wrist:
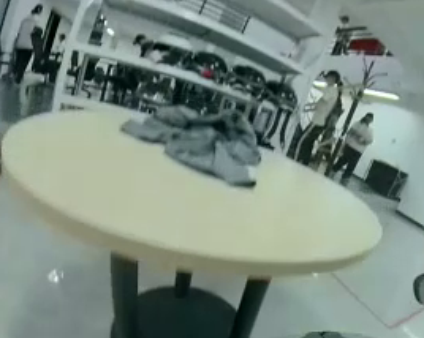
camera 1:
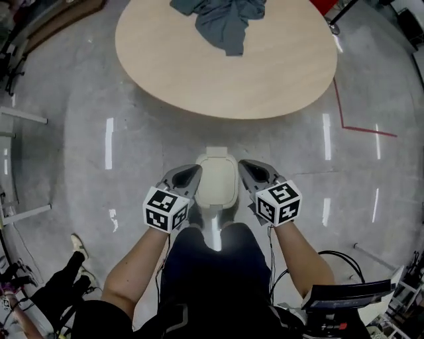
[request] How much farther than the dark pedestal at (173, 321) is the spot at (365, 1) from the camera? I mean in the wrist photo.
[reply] about 1.35 metres
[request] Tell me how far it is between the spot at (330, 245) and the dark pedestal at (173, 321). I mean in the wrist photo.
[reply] about 0.92 metres
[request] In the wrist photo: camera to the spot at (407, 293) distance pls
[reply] about 1.33 metres
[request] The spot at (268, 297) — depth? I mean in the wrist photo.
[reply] about 1.19 metres
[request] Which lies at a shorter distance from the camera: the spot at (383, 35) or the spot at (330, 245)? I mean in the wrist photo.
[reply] the spot at (330, 245)
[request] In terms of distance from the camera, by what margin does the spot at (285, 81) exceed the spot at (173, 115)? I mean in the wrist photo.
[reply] about 1.82 metres
